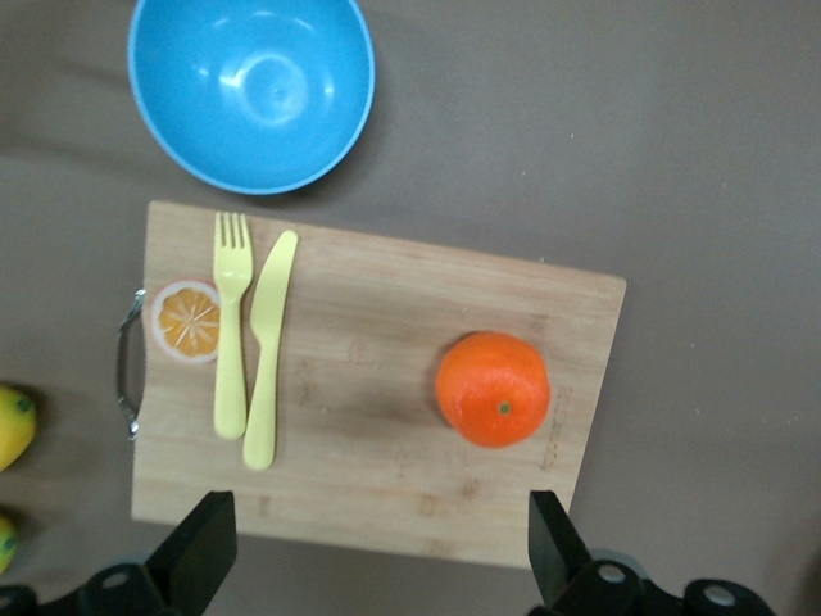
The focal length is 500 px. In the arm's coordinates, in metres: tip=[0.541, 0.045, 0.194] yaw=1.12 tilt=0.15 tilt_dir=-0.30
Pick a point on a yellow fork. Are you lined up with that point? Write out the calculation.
Yellow fork: at (232, 238)
Where the gripper would land: (393, 339)
Error right in the image: about -0.106 m
Error up in the image: about 0.072 m
Image right, in the arm's axes = (cos(yaw), sin(yaw)) = (cos(1.12), sin(1.12)) = (0.436, 0.900)
Image up, in the arm's axes = (-sin(yaw), cos(yaw)) = (-0.900, 0.436)
Move = error right * image right + error up * image up = -0.106 * (0.436, 0.900) + 0.072 * (-0.900, 0.436) = (-0.111, -0.064) m
Goal = tip + move = (0.541, 0.045) + (-0.111, -0.064) = (0.430, -0.019) m
Distance to move = sqrt((-0.111)^2 + (-0.064)^2) = 0.128 m
Lined up (within 0.02 m)? 0.128 >= 0.02, so no
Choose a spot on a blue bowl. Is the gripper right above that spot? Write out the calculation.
Blue bowl: at (252, 89)
Where the gripper would land: (393, 339)
Error right in the image: about -0.087 m
Error up in the image: about 0.167 m
Image right, in the arm's axes = (cos(yaw), sin(yaw)) = (cos(1.12), sin(1.12)) = (0.436, 0.900)
Image up, in the arm's axes = (-sin(yaw), cos(yaw)) = (-0.900, 0.436)
Move = error right * image right + error up * image up = -0.087 * (0.436, 0.900) + 0.167 * (-0.900, 0.436) = (-0.188, -0.005) m
Goal = tip + move = (0.541, 0.045) + (-0.188, -0.005) = (0.353, 0.040) m
Distance to move = sqrt((-0.188)^2 + (-0.005)^2) = 0.188 m
Lined up (within 0.02 m)? 0.188 >= 0.02, so no
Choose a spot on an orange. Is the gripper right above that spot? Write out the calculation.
Orange: at (491, 377)
Where the gripper would land: (393, 339)
Error right in the image: about 0.060 m
Error up in the image: about -0.011 m
Image right, in the arm's axes = (cos(yaw), sin(yaw)) = (cos(1.12), sin(1.12)) = (0.436, 0.900)
Image up, in the arm's axes = (-sin(yaw), cos(yaw)) = (-0.900, 0.436)
Move = error right * image right + error up * image up = 0.060 * (0.436, 0.900) + (-0.011) * (-0.900, 0.436) = (0.036, 0.049) m
Goal = tip + move = (0.541, 0.045) + (0.036, 0.049) = (0.577, 0.094) m
Distance to move = sqrt(0.036^2 + 0.049^2) = 0.061 m
Lined up (within 0.02 m)? 0.061 >= 0.02, so no
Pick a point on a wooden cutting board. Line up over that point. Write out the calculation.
Wooden cutting board: at (372, 474)
Where the gripper would land: (393, 339)
Error right in the image: about -0.018 m
Error up in the image: about -0.104 m
Image right, in the arm's axes = (cos(yaw), sin(yaw)) = (cos(1.12), sin(1.12)) = (0.436, 0.900)
Image up, in the arm's axes = (-sin(yaw), cos(yaw)) = (-0.900, 0.436)
Move = error right * image right + error up * image up = -0.018 * (0.436, 0.900) + (-0.104) * (-0.900, 0.436) = (0.086, -0.062) m
Goal = tip + move = (0.541, 0.045) + (0.086, -0.062) = (0.627, -0.017) m
Distance to move = sqrt(0.086^2 + (-0.062)^2) = 0.106 m
Lined up before moving (within 0.02 m)? 0.106 >= 0.02, so no
